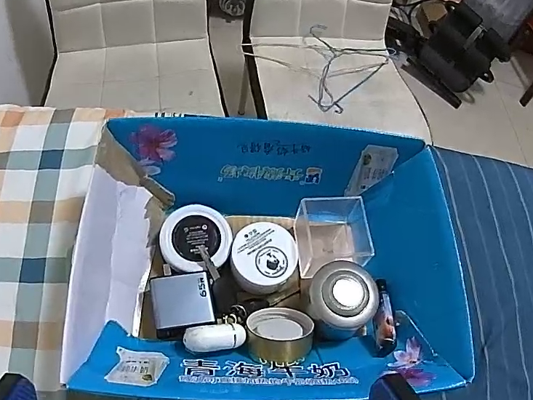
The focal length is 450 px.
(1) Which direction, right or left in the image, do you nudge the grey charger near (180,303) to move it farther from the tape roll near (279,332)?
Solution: left
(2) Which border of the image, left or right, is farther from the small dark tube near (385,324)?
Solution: left
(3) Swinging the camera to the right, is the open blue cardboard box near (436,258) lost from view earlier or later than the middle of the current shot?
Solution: later
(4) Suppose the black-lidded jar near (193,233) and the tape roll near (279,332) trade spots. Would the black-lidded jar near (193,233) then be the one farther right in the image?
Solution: yes
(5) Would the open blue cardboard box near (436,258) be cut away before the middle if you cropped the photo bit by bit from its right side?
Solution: yes
